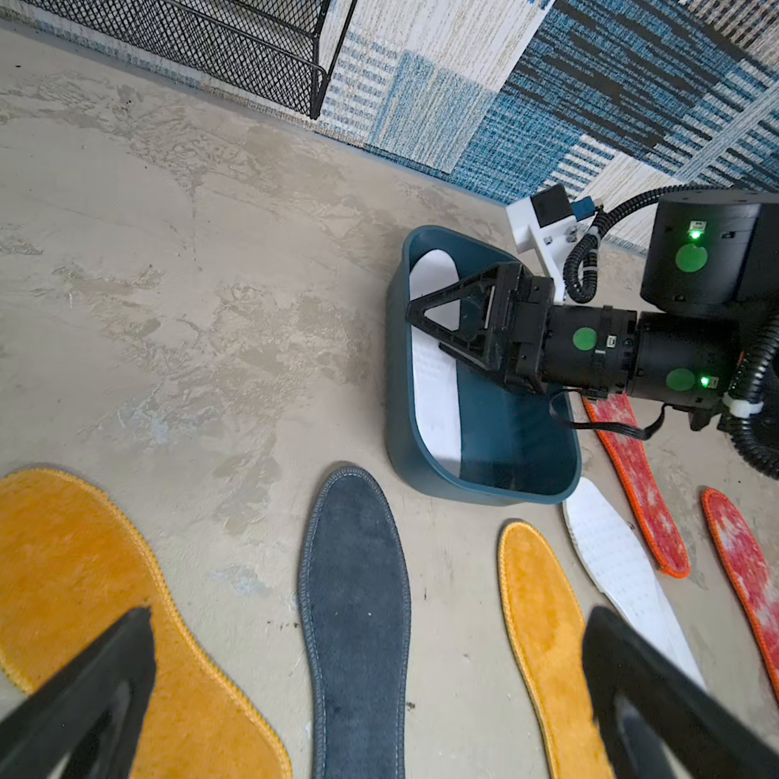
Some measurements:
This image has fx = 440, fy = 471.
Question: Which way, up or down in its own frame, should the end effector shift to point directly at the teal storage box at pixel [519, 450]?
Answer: Down.

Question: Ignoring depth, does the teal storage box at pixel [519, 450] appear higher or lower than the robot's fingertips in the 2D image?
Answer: Higher.

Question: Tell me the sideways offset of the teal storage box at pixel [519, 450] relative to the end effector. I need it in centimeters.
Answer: 14.1 cm right.

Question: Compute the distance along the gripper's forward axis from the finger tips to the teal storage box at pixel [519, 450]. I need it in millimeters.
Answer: 280 mm.

